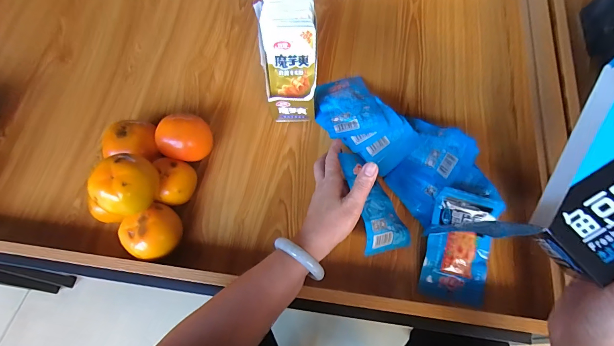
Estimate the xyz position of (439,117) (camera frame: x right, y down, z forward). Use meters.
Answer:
(0.221, -0.092, 0.528)

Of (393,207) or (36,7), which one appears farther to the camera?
(36,7)

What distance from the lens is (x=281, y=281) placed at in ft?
1.207

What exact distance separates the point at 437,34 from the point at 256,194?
0.438 metres

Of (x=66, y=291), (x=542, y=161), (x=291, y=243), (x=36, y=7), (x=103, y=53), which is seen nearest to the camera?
(x=291, y=243)

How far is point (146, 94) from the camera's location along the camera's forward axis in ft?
1.914

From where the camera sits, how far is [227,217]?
1.626 feet

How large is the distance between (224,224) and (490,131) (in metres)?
0.447

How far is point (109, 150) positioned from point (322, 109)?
33.3 cm

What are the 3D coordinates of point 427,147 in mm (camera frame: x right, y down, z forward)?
(176, -37, 465)

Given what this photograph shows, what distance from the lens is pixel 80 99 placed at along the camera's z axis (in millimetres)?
588

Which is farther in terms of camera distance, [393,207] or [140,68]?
[140,68]

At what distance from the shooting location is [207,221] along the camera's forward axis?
19.43 inches

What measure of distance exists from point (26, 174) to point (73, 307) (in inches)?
32.50

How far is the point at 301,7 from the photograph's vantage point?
44.3 centimetres

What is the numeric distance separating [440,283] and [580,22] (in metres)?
0.535

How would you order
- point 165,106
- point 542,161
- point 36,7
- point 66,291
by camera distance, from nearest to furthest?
point 542,161
point 165,106
point 36,7
point 66,291

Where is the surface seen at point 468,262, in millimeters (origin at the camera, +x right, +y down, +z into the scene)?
(221, 122, 435)

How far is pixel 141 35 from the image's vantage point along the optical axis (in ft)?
2.083

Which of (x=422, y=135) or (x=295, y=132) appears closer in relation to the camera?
(x=422, y=135)

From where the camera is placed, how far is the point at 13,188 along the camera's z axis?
0.538 m

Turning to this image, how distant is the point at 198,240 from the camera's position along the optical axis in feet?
1.576

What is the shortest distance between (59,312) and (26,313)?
0.303ft
